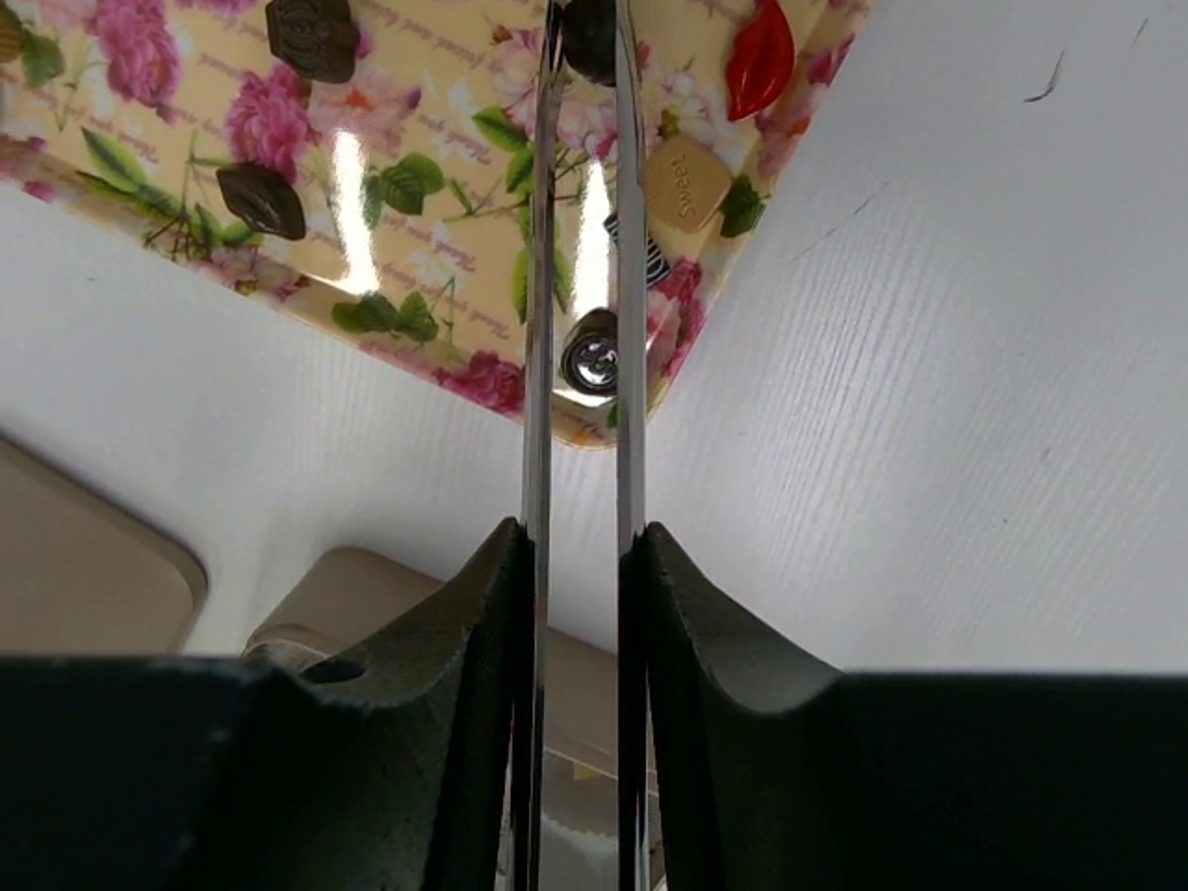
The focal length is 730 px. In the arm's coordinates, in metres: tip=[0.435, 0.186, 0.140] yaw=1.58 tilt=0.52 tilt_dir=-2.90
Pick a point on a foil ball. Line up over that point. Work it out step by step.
Foil ball: pixel (591, 353)
Where the gripper would land: (633, 373)
Gap right in the picture: about -0.014 m
Gap up in the picture: about 0.011 m
Picture right, in the arm's axes = (cos(yaw), sin(yaw)) = (cos(1.58), sin(1.58)) = (-0.009, 1.000)
Picture up, in the arm's axes = (-sin(yaw), cos(yaw)) = (-1.000, -0.009)
Move = gap right * picture right + gap up * picture up = -0.014 * (-0.009, 1.000) + 0.011 * (-1.000, -0.009) = (-0.011, -0.014) m
New position = tip + move = (0.435, 0.186) + (-0.011, -0.014) = (0.424, 0.172) m
Distance to move = sqrt((-0.011)^2 + (-0.014)^2) = 0.018 m
Lined up before the move (within 0.02 m)? 0.018 < 0.02, so yes
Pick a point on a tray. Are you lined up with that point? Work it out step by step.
Tray: pixel (427, 205)
Where the gripper would land: (633, 373)
Gap right in the picture: about -0.070 m
Gap up in the picture: about 0.058 m
Picture right, in the arm's axes = (cos(yaw), sin(yaw)) = (cos(1.58), sin(1.58)) = (-0.009, 1.000)
Picture up, in the arm's axes = (-sin(yaw), cos(yaw)) = (-1.000, -0.009)
Move = gap right * picture right + gap up * picture up = -0.070 * (-0.009, 1.000) + 0.058 * (-1.000, -0.009) = (-0.057, -0.071) m
New position = tip + move = (0.435, 0.186) + (-0.057, -0.071) = (0.378, 0.115) m
Distance to move = sqrt((-0.057)^2 + (-0.071)^2) = 0.091 m
Lined up (within 0.02 m)? 0.091 >= 0.02, so no
